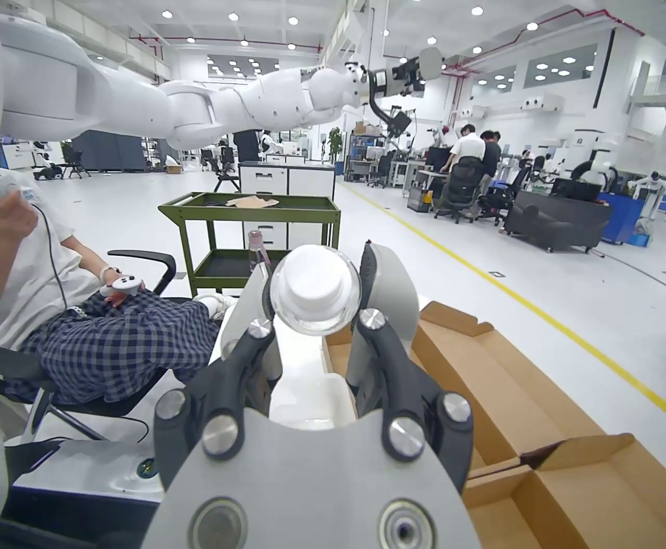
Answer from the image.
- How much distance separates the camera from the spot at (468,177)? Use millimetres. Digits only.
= 3578
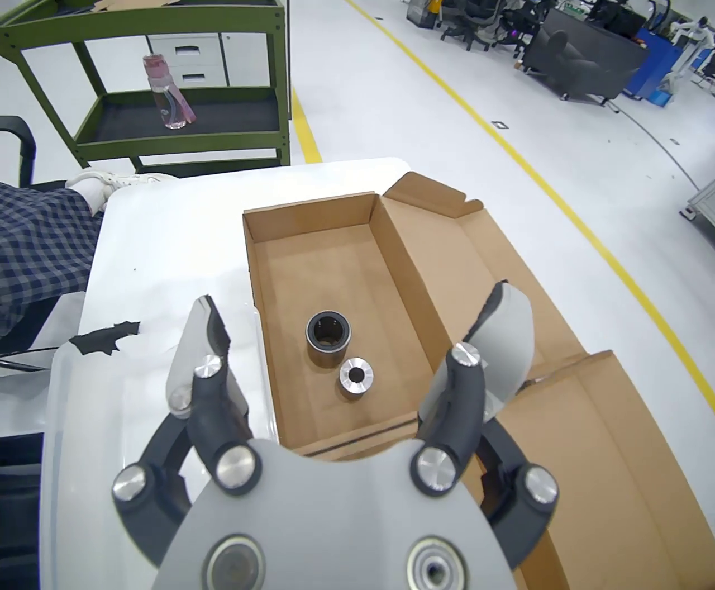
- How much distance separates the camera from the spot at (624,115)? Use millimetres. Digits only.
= 2408
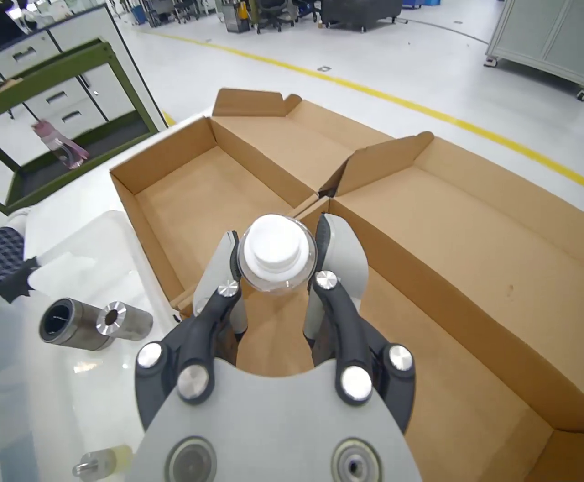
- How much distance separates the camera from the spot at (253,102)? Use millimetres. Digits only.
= 465
